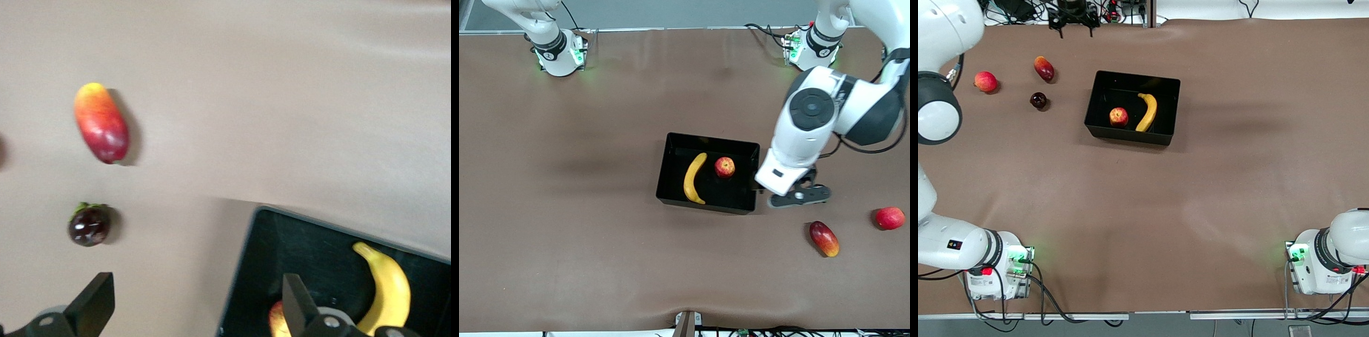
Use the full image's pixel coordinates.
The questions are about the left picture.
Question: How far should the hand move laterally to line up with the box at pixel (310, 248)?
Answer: 15.0 cm to the right

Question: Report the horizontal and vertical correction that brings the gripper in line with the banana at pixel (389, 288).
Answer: 24.2 cm to the right, then 10.2 cm down

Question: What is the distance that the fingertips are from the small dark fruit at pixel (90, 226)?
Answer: 30.6 cm

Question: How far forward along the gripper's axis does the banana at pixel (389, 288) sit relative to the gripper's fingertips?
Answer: 21.1 cm

